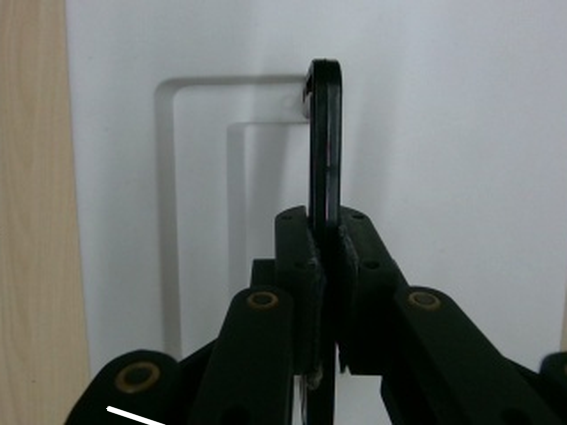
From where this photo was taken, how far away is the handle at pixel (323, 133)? The handle at pixel (323, 133) sits about 9.4 cm away.
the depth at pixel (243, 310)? Around 7.2 cm.
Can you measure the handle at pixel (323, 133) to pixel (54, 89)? I get 28.6 cm.
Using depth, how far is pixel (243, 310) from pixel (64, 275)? ~30.0 cm
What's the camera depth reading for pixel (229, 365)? Pixel (229, 365) sits about 5.9 cm away.
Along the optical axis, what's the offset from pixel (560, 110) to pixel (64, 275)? Pixel (64, 275) is 6.6 cm farther back.
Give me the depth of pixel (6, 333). 32.9 cm from the camera.
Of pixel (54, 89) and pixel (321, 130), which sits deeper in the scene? I think pixel (54, 89).
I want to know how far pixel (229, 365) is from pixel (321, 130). I get 5.8 cm.
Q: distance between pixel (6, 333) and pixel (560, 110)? They're about 46.1 cm apart.
